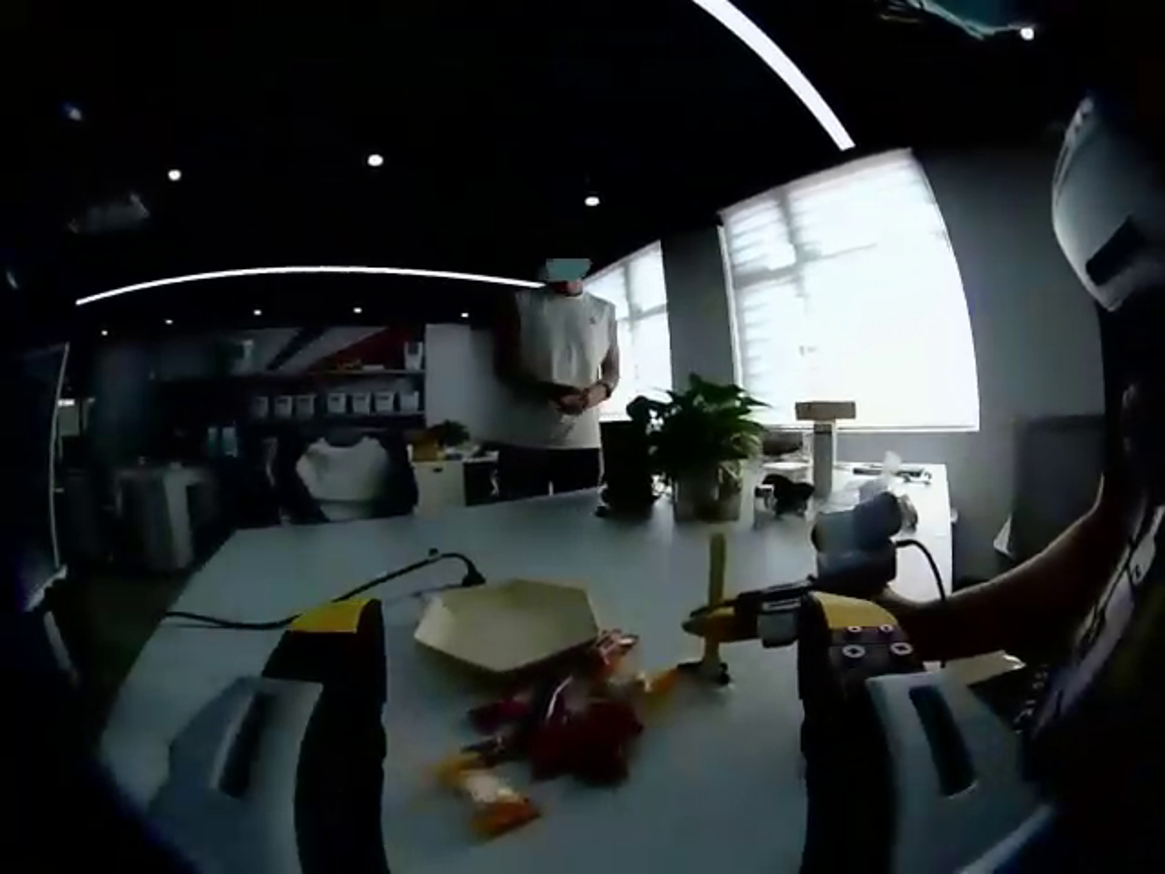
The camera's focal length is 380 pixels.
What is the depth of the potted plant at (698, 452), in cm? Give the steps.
Real span ≈ 29.8 cm
Endpoints: (657, 472), (760, 424)
Span in the image = sqrt((760 - 657)^2 + (472 - 424)^2) = 114 px
Distance = focal length * real span / span in the image = 380 * 29.8 / 114 = 99.3 cm
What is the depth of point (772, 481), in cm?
93.3
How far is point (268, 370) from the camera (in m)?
3.540
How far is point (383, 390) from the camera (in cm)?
436.6
